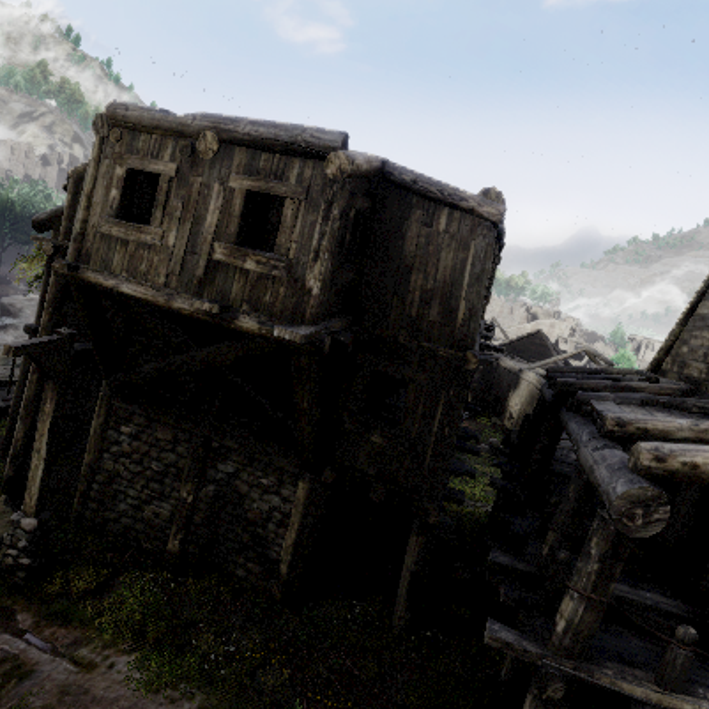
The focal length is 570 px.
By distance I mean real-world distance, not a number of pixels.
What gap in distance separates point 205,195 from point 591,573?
750 cm

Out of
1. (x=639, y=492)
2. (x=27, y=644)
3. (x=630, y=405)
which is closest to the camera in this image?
(x=639, y=492)

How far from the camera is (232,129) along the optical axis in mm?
8663

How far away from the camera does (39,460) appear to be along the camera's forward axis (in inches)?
388

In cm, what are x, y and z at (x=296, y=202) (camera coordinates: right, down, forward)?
(-94, -239, 856)

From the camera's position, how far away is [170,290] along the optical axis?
9053 millimetres

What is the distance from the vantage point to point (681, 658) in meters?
7.21

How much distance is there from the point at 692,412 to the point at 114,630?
1053 centimetres

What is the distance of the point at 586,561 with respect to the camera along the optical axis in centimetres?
753

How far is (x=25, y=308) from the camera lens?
4966 cm

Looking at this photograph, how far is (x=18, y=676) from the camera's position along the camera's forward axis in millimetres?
7848

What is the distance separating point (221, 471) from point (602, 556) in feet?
23.0

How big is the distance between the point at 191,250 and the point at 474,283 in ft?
16.4

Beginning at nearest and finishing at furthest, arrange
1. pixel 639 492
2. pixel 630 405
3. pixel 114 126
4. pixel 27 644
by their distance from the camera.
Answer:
pixel 639 492, pixel 27 644, pixel 114 126, pixel 630 405

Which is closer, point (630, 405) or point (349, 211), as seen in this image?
point (349, 211)

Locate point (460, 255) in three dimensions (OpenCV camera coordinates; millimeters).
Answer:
(1820, -1835, 10404)

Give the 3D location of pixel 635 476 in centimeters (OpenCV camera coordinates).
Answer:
(319, 136, 731)

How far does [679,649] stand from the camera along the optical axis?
7.24 m

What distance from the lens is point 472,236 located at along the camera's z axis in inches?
408

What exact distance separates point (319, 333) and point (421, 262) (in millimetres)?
2987

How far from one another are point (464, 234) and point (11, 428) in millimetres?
14039

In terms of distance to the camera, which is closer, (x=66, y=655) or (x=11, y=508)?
(x=66, y=655)

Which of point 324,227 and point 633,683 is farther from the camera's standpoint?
point 324,227
